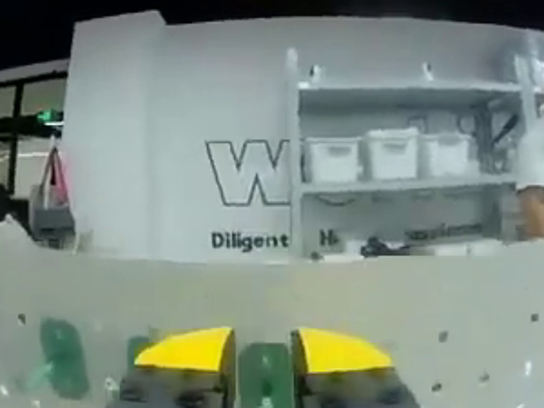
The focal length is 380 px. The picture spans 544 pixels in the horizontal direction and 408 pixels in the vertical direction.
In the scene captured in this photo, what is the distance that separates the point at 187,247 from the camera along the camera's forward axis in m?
2.660

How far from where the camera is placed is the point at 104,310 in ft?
0.526

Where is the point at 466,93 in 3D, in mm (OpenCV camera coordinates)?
(1270, -675, 2178)

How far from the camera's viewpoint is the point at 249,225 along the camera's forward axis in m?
2.657

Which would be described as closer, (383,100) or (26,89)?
(383,100)

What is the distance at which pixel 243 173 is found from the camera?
2.669m

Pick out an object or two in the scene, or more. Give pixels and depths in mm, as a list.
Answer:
- plate (526, 341): 149 mm
- green hook (265, 387): 156 mm

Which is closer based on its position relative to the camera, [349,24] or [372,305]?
[372,305]

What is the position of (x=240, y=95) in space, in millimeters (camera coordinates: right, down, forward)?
(-228, -785, 2690)

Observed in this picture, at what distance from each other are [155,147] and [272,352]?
2.657 metres

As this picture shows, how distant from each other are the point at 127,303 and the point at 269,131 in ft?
8.460

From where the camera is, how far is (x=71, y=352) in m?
0.162

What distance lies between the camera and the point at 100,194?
8.199ft

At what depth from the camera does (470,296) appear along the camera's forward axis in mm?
151

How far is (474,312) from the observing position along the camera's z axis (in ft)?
0.496

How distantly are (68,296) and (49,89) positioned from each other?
3.841 m

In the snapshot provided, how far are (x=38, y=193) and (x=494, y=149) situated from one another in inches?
133.27
